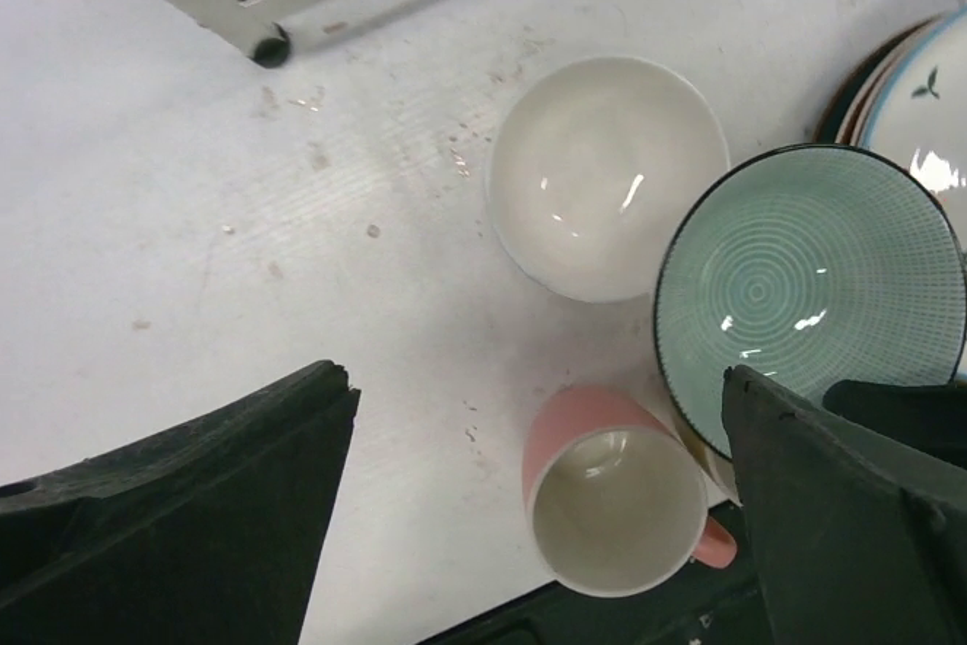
For the mint-green bowl @ 814,280 and the white bowl @ 607,156, the object closer to the fingertips of the gripper is the mint-green bowl.
If the mint-green bowl @ 814,280 were picked up and set down at the pink mug, it would have traveled across the image to the left.
the on-screen vertical direction for getting the pink mug to the white bowl @ 607,156 is up
